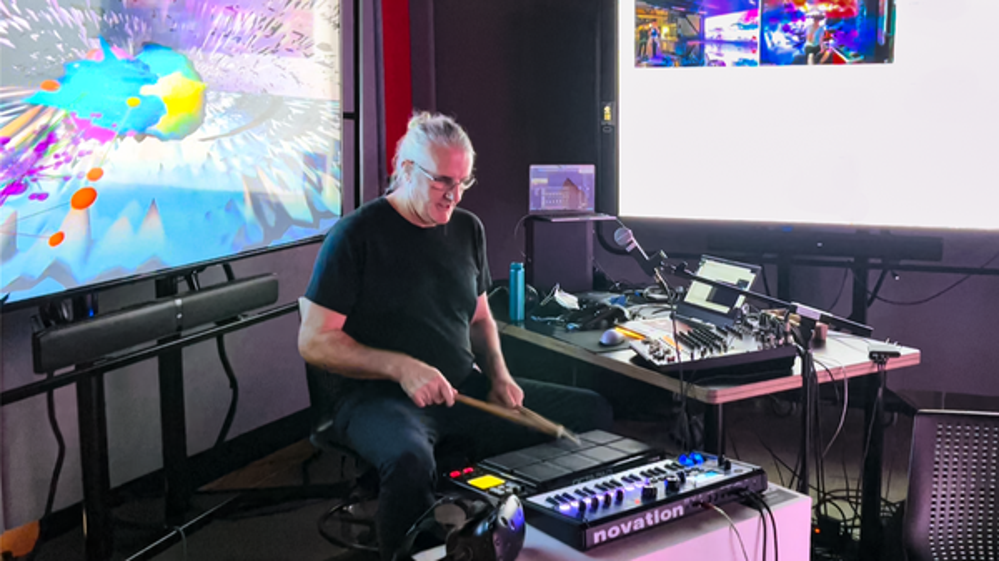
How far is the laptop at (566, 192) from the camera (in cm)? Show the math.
Edge pixels: (528, 189), (595, 189)
Real span across the view ≈ 24.6 cm
Span in pixels = 595 - 528 = 67 px
Focal length ≈ 890 px
Distance = focal length * real span / span in pixels = 890 * 24.6 / 67 = 326.8 cm
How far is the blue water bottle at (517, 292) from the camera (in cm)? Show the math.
Edge pixels: (516, 262), (516, 323)
Real span across the view ≈ 19.3 cm
Span in pixels = 323 - 262 = 61 px
Distance = focal length * real span / span in pixels = 890 * 19.3 / 61 = 281.6 cm
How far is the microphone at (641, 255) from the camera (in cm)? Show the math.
Edge pixels: (614, 233), (662, 266)
Real span across the view ≈ 16.1 cm
Span in pixels = sqrt((662 - 614)^2 + (266 - 233)^2) = 58 px
Distance = focal length * real span / span in pixels = 890 * 16.1 / 58 = 247.1 cm
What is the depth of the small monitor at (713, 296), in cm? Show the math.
Edge pixels: (734, 261), (707, 321)
Real span across the view ≈ 19.0 cm
Span in pixels = sqrt((734 - 707)^2 + (321 - 261)^2) = 66 px
Distance = focal length * real span / span in pixels = 890 * 19.0 / 66 = 256.2 cm
